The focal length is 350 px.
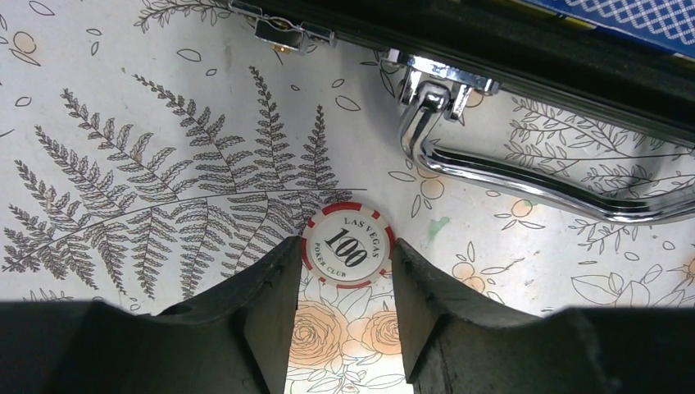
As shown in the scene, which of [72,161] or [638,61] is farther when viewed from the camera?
[72,161]

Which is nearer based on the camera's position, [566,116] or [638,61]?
[638,61]

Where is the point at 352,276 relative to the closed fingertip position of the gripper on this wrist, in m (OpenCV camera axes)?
(0.004, 0.014, 0.005)

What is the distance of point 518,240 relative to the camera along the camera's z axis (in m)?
0.15

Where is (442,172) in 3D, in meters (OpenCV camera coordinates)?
(0.035, -0.011, 0.133)

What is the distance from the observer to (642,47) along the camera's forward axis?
0.10 m

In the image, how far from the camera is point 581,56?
88 mm

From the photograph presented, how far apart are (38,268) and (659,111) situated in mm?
241

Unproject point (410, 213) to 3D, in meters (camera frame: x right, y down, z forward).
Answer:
(0.026, 0.005, 0.148)

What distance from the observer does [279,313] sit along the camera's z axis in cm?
10.0

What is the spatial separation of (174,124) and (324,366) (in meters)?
0.13

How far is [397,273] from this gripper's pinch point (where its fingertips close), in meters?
0.03

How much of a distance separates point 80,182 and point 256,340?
0.12m

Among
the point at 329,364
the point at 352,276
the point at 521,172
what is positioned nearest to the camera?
the point at 521,172

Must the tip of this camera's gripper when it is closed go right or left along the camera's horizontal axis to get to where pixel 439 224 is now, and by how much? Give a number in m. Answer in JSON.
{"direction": "right", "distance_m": 0.041}

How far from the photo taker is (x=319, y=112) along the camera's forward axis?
0.439 ft

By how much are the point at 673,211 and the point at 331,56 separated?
136 millimetres

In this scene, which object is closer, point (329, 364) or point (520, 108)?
point (520, 108)

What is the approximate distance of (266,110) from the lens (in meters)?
0.13

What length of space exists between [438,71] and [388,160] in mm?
49

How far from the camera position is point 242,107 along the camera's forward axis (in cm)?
13.3

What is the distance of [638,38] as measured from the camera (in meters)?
0.10

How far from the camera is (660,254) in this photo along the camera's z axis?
154mm

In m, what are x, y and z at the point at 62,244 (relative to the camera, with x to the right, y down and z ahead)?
(-0.125, 0.019, 0.152)

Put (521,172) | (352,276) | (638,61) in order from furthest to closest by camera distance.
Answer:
(352,276) → (521,172) → (638,61)

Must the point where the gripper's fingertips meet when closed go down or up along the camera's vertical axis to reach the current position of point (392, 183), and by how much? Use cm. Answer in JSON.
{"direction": "up", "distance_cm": 2.6}

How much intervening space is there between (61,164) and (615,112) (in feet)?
0.65
